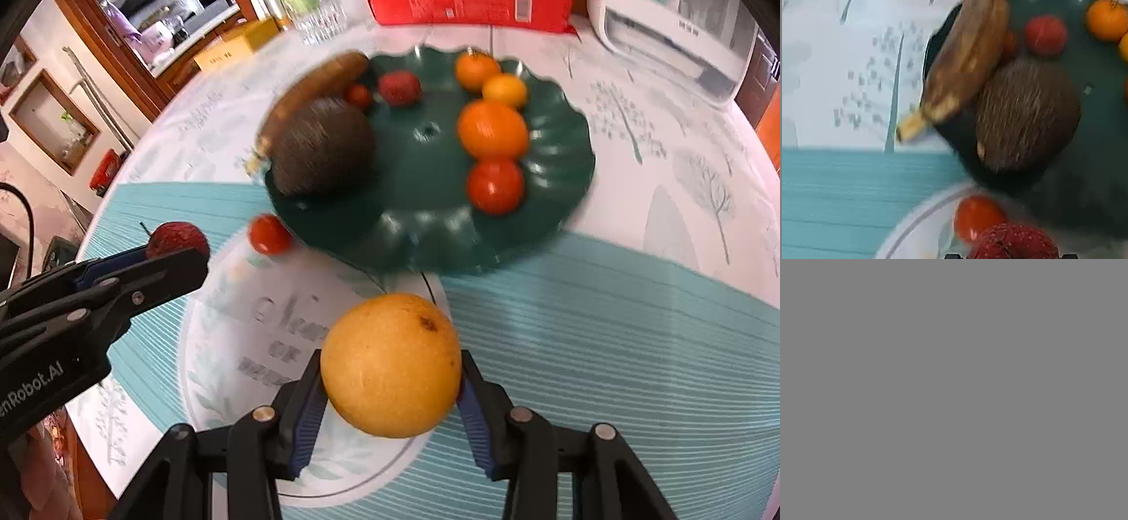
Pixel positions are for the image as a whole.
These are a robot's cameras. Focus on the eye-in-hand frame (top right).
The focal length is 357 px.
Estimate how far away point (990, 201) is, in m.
0.198
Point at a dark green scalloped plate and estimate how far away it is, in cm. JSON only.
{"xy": [1100, 189], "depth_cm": 22.7}
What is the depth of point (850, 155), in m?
0.222
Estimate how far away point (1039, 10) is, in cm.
29.4
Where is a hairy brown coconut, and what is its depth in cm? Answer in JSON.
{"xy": [1028, 114], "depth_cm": 18.8}
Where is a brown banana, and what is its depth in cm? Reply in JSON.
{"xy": [970, 51], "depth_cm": 19.5}
